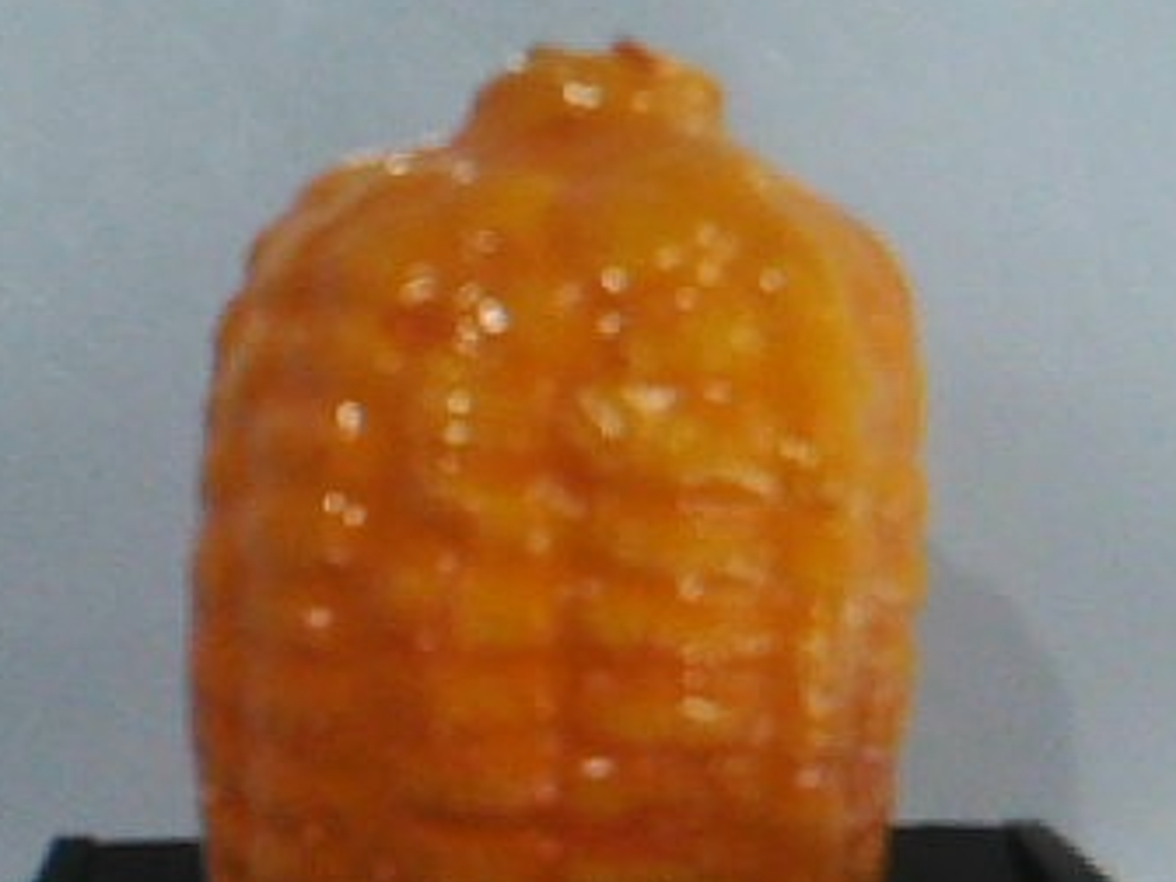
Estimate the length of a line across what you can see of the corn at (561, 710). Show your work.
Physical size ≈ 3.9 cm
Edges: (194, 710), (904, 710)
Apparent size = 904 - 194 = 710 px
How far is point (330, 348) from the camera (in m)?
0.084
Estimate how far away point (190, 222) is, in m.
0.155
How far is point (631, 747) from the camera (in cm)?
8.3
